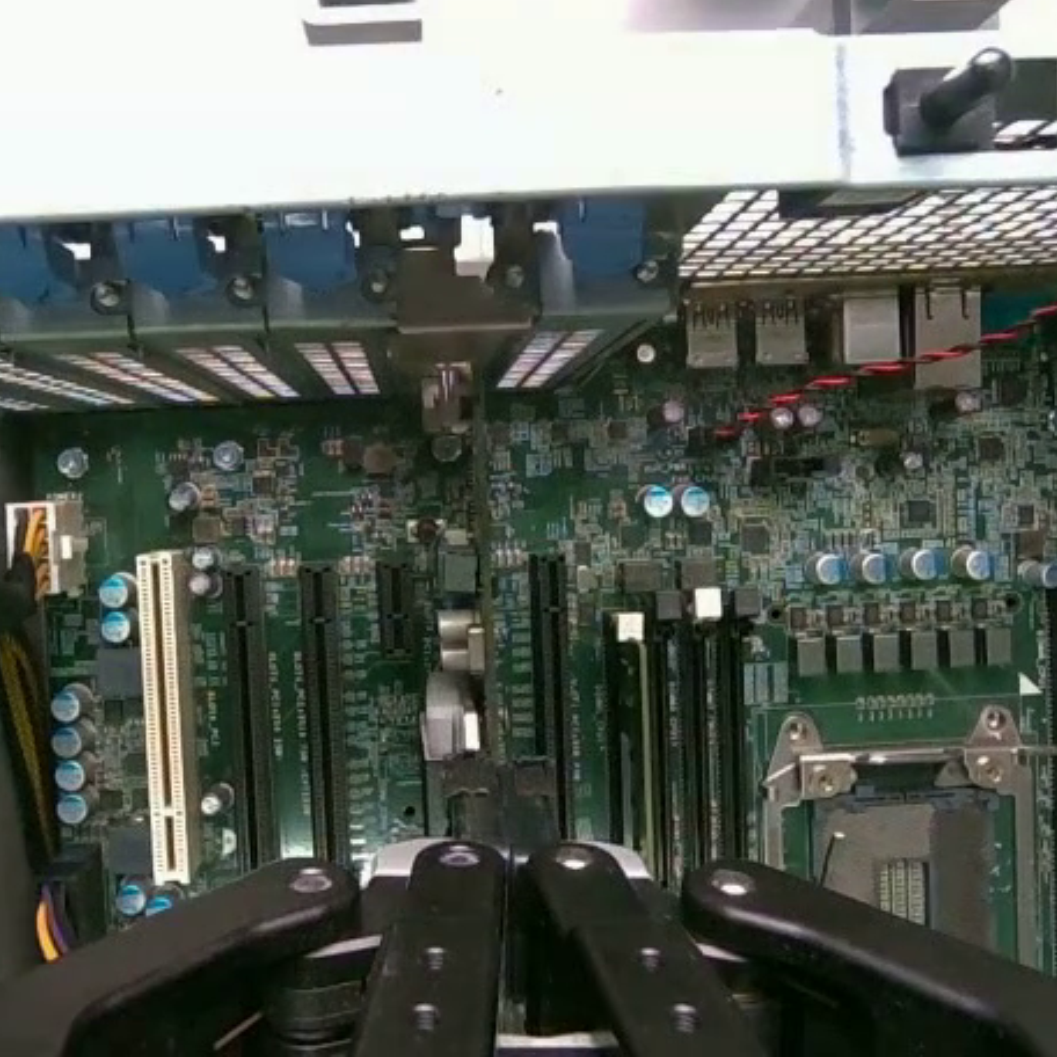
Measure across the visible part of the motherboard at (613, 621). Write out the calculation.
Actual size ≈ 26.8 cm
Edges: (83, 595), (1055, 643)
Size in pixels = √((1055 - 83)² + (643 - 595)²) = 973 px
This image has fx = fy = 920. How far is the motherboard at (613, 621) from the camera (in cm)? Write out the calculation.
Distance = focal length × actual size / size in pixels = 920 × 26.8 / 973 = 25.3 cm
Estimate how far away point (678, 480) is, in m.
0.248
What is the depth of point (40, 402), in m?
0.213
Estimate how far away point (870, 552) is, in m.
0.244
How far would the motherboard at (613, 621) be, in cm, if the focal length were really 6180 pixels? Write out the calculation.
Distance = focal length × actual size / size in pixels = 6180 × 26.8 / 973 = 170.2 cm
